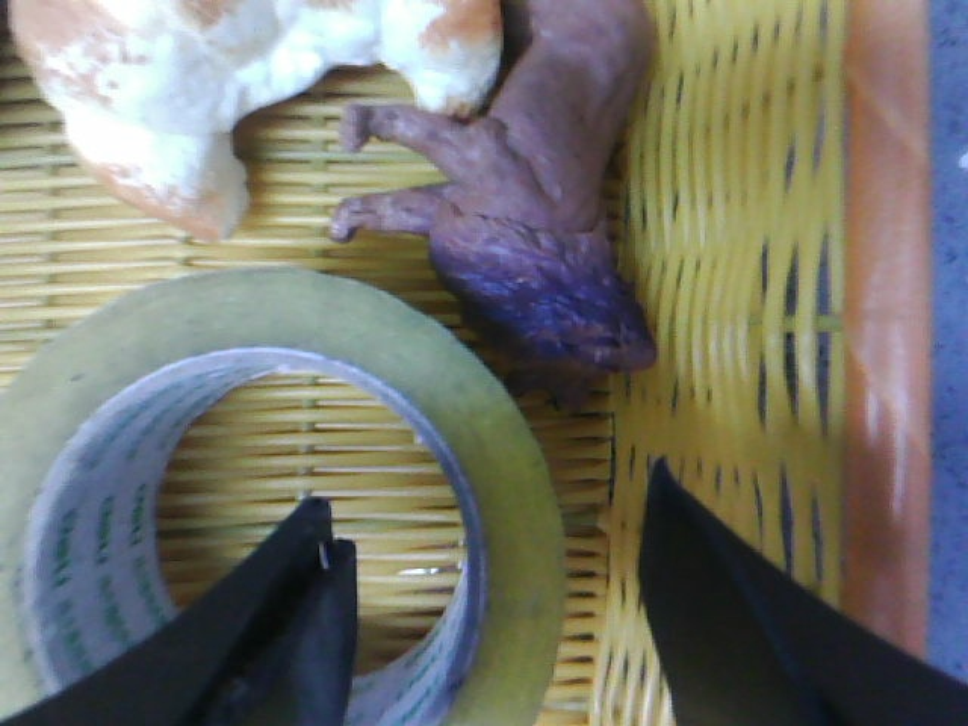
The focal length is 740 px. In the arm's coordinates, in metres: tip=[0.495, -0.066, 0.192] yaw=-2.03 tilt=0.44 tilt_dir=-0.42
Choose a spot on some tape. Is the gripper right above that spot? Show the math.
Tape: pixel (96, 416)
Going straight down, the gripper lands at: (499, 530)
Offset right in the picture ≈ -0.072 m
Offset up in the picture ≈ 0.022 m
Picture right, in the arm's axes = (cos(yaw), sin(yaw)) = (cos(-2.03), sin(-2.03)) = (-0.443, -0.896)
Picture up, in the arm's axes = (-sin(yaw), cos(yaw)) = (0.896, -0.443)
Move = offset right · picture right + offset up · picture up = -0.072 · (-0.443, -0.896) + 0.022 · (0.896, -0.443) = (0.052, 0.055) m
Target = tip + move = (0.495, -0.066) + (0.052, 0.055) = (0.547, -0.011) m
Distance to move = √(0.052² + 0.055²) = 0.076 m
Lined up (within 0.02 m)? 0.076 ≥ 0.02, so no
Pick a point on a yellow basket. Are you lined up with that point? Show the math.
Yellow basket: pixel (767, 192)
Going straight down, the gripper lands at: (499, 530)
Offset right in the picture ≈ 0.052 m
Offset up in the picture ≈ 0.060 m
Picture right, in the arm's axes = (cos(yaw), sin(yaw)) = (cos(-2.03), sin(-2.03)) = (-0.443, -0.896)
Picture up, in the arm's axes = (-sin(yaw), cos(yaw)) = (0.896, -0.443)
Move = offset right · picture right + offset up · picture up = 0.052 · (-0.443, -0.896) + 0.060 · (0.896, -0.443) = (0.031, -0.073) m
Target = tip + move = (0.495, -0.066) + (0.031, -0.073) = (0.526, -0.139) m
Distance to move = √(0.031² + (-0.073)²) = 0.079 m
Lined up (within 0.02 m)? 0.079 ≥ 0.02, so no
